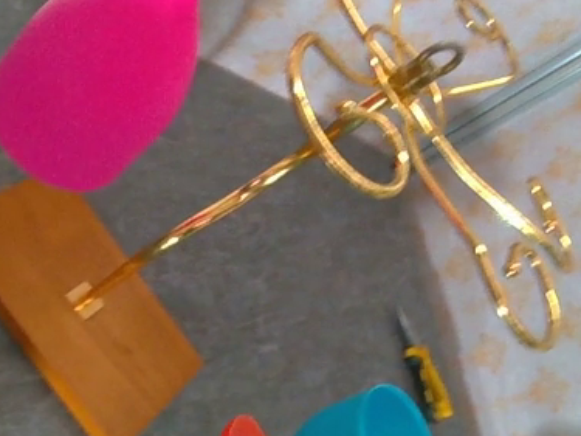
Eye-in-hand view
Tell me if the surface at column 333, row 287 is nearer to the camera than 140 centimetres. Yes
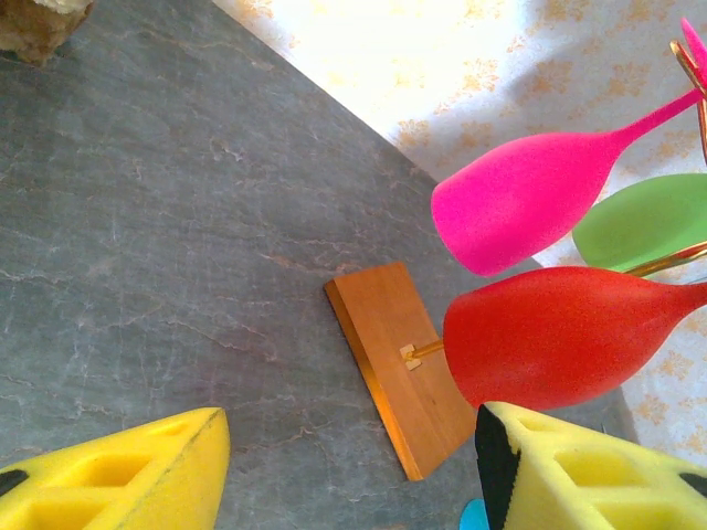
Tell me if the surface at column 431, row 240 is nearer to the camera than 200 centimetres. Yes
